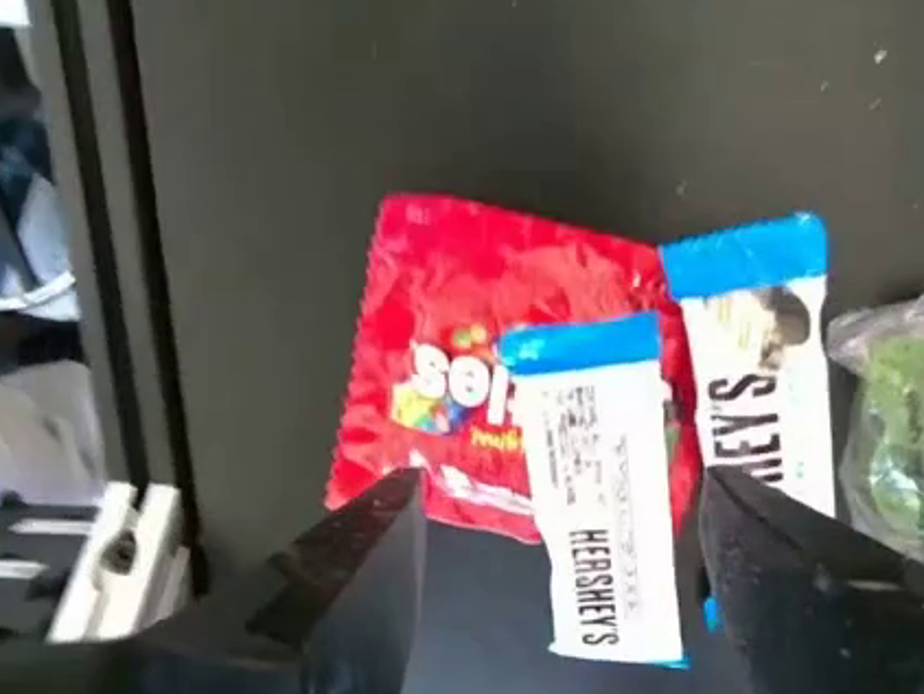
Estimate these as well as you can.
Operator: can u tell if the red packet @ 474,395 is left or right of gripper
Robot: Left.
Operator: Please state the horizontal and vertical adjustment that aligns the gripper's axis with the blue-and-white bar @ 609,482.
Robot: Right: 1.2 cm, down: 2.1 cm.
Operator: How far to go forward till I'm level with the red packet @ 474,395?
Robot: 5.2 cm.
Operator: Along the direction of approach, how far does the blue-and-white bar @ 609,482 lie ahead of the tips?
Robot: 4.3 cm.
